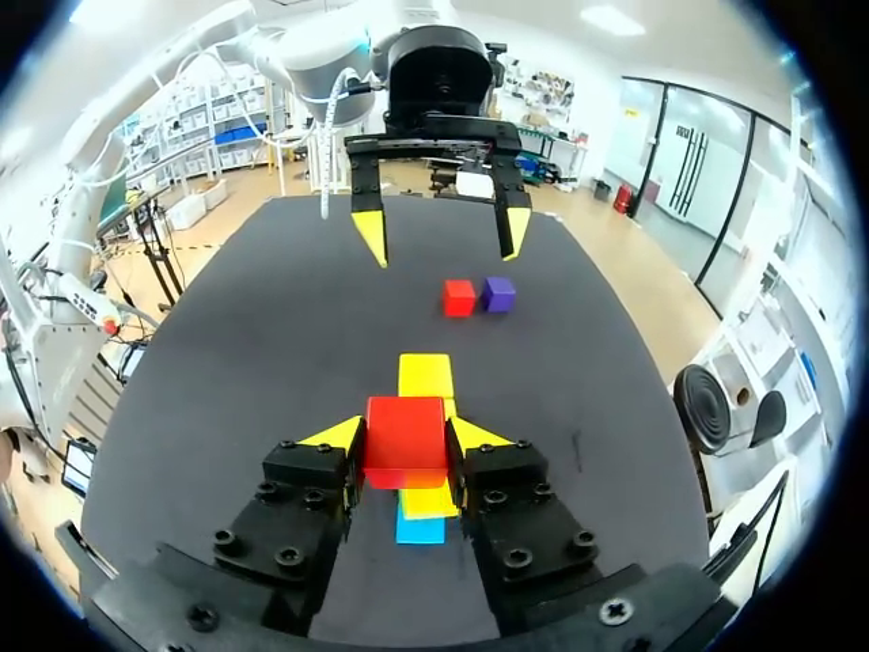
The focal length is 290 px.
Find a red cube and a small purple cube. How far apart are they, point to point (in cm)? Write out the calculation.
Red cube: at (459, 298), depth ~ 31.2 cm
Small purple cube: at (498, 292), depth ~ 32.2 cm
Gap across the image ~ 4.9 cm
Depth gap = 32.2 - 31.2 = 1.0 cm
Straight-line distance = sqrt(gap across the image**2 + depth gap**2) = sqrt(4.9**2 + 1.0**2) = 5.0 cm
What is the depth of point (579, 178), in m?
3.500
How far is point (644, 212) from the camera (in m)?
2.968
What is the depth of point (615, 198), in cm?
320.7
